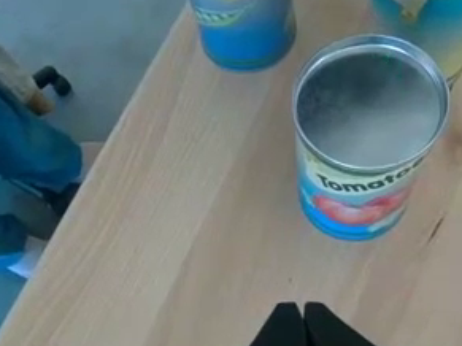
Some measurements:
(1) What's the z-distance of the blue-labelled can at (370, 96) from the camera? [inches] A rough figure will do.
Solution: 9
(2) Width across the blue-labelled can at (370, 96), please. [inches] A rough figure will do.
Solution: 2
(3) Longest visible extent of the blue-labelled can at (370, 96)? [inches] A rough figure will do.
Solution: 4
